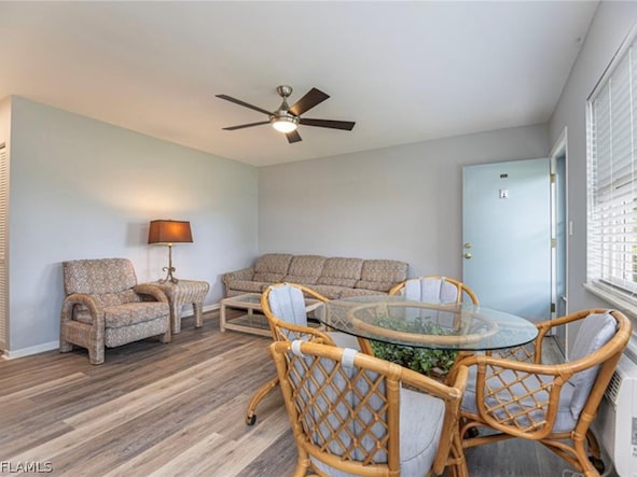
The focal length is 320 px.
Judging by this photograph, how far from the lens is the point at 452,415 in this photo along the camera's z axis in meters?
0.97

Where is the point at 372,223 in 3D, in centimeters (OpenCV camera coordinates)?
(82, -23, 491)

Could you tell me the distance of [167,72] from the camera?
2.62 m

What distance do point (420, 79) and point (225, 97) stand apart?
1608mm

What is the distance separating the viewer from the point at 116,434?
6.27 ft

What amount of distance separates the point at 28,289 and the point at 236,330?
81.8 inches

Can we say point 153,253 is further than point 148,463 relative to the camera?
Yes

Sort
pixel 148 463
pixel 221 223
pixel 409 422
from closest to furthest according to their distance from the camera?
1. pixel 409 422
2. pixel 148 463
3. pixel 221 223

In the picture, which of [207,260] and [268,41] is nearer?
[268,41]

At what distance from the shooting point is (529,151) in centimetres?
387

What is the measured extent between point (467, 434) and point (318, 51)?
2.62 metres

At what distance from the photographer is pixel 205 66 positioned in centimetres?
252

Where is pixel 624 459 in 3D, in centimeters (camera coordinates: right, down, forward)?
(114, 83, 121)

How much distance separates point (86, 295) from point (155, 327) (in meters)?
0.70

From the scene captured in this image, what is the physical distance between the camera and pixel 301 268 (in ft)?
17.3

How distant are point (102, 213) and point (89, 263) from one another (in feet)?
2.04

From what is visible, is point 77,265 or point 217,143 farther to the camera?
point 217,143

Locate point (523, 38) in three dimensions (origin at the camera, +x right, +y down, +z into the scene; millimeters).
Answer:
(1378, -1348, 2181)

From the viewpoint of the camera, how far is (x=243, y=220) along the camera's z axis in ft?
18.9

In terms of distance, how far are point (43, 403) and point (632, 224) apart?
373 centimetres

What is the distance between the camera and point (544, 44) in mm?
2248

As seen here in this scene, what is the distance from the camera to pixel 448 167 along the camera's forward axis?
4.33 meters

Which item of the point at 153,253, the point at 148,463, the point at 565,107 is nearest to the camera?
the point at 148,463
